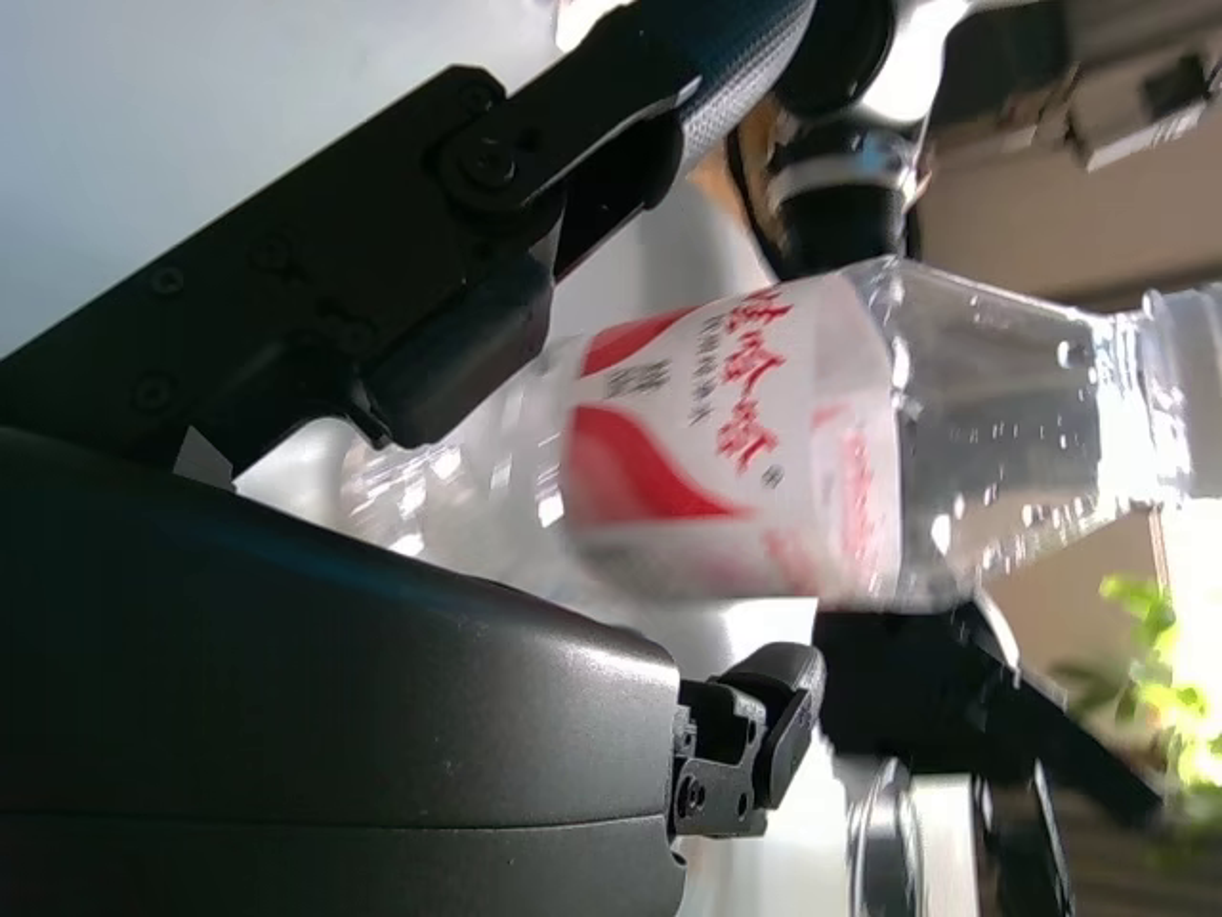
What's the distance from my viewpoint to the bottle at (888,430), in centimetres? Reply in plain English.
The distance between the lens and the bottle at (888,430) is 15.1 centimetres.
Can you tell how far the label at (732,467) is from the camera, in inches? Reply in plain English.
The estimated depth of the label at (732,467) from the camera is 6.4 inches.
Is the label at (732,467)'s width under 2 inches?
no
